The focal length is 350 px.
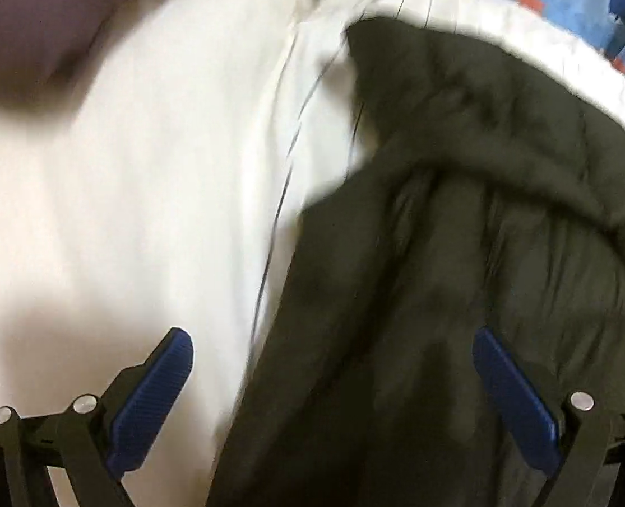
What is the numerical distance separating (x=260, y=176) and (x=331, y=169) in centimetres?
5.5

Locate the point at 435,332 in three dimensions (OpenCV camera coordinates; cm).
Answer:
(5.5, 3.7, 14.7)

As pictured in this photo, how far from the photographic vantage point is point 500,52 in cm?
25.2

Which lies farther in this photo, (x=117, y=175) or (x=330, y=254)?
(x=330, y=254)

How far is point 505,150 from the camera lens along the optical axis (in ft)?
0.67

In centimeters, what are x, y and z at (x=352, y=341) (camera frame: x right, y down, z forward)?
(1.8, 4.0, 15.3)

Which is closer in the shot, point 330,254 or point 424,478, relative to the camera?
point 424,478

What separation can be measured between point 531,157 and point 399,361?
0.18 metres

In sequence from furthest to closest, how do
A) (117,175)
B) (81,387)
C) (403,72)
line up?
(403,72)
(117,175)
(81,387)

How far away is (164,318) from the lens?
0.399 ft

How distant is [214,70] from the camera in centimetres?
18.0

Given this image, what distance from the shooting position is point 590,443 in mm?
45

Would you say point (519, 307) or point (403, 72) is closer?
point (519, 307)

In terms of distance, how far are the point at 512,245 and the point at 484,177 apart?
0.05 m

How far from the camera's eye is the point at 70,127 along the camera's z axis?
0.11 meters

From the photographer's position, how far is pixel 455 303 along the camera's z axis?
0.509 ft

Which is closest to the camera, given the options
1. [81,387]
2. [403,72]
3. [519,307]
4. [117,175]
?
[81,387]

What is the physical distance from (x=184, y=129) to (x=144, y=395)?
0.409 ft

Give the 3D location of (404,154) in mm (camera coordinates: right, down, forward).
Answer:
(57, -61, 203)

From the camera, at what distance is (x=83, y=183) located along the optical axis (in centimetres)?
11.1

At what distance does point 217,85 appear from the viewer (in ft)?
0.59

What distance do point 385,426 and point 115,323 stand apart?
0.371ft

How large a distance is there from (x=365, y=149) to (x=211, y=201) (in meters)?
0.14
